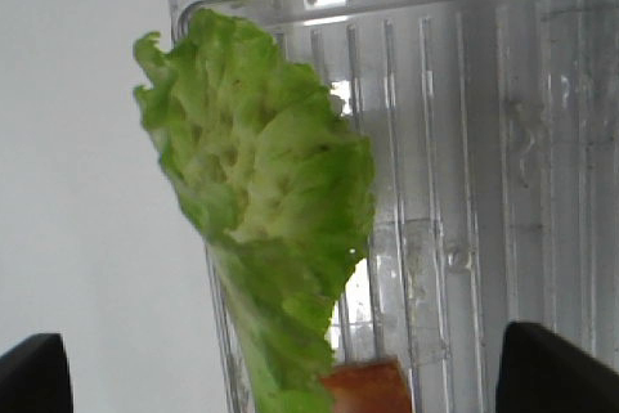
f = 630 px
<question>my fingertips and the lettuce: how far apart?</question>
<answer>7.6 cm</answer>
